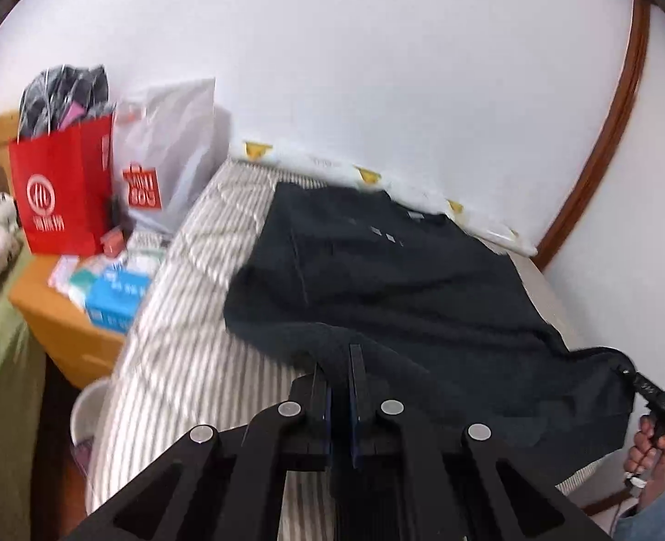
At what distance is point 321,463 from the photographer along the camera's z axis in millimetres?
64

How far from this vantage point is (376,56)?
44.8 centimetres

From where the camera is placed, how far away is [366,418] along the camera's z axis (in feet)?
0.242

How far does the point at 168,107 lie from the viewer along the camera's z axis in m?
0.369

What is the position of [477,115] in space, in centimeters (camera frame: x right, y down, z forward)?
(32.8, -35.6, 52.0)

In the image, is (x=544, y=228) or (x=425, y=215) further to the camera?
(x=544, y=228)

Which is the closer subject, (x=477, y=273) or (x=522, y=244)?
(x=477, y=273)

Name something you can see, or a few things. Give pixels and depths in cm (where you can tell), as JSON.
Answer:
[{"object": "black sweatshirt", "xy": [411, 283], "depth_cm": 32.4}, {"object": "white shopping bag", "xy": [167, 154], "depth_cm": 41.7}, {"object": "blue box", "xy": [116, 297], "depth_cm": 32.7}, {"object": "striped bed", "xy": [181, 329], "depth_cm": 22.3}, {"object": "red paper bag", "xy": [61, 196]}, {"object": "wooden nightstand", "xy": [66, 320]}]

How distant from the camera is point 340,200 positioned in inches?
18.04

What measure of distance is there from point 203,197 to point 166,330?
24.4 centimetres

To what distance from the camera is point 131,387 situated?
0.166 meters

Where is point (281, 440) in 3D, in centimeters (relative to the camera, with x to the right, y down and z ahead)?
(-1.4, 4.6, 6.7)

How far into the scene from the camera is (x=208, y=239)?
323mm

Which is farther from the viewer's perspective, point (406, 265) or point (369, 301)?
point (406, 265)

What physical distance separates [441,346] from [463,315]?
0.214 ft

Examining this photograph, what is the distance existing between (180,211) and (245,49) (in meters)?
0.350

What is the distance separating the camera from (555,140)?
542 mm

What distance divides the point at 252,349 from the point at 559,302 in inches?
30.20
